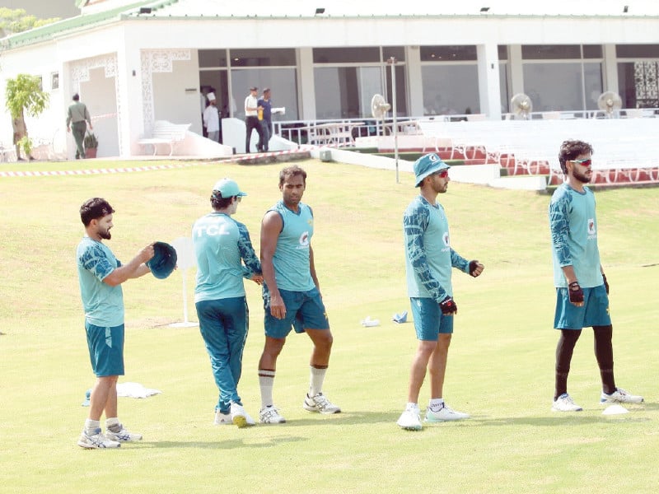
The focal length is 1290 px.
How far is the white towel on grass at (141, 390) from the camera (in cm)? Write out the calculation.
Edges: (116, 388), (161, 392)
True size: about 37.8 cm
Apparent size = sqrt((161 - 116)^2 + (392 - 388)^2) = 45 px
Depth = focal length * true size / apparent size = 1290 * 37.8 / 45 = 1083.6 cm
